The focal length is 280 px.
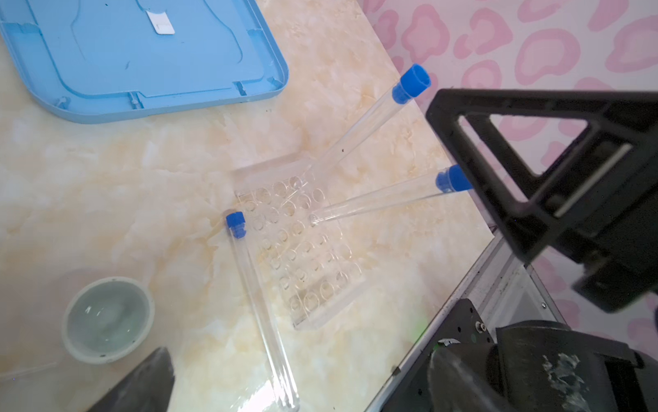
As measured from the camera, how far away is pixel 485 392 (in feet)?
0.25

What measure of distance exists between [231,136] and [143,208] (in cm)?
10.8

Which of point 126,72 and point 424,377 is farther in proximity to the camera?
point 424,377

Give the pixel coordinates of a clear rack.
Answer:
[298,250]

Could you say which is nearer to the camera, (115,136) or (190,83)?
(115,136)

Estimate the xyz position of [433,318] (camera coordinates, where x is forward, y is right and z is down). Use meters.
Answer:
(0.355, 0.126, 0.129)

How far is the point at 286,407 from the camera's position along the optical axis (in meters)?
0.22

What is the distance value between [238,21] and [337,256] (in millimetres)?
288

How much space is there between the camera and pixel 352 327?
0.929 ft

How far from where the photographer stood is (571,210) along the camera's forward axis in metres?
0.11

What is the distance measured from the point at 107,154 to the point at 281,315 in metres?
0.19

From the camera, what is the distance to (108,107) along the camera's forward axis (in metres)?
0.21

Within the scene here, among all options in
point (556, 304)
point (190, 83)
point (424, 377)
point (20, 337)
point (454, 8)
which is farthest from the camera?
point (556, 304)

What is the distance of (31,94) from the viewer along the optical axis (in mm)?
178

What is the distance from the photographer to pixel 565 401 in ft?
0.68

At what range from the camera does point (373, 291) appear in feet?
1.03

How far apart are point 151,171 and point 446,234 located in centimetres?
39.0

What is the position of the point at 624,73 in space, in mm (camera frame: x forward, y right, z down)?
(397, 373, -158)
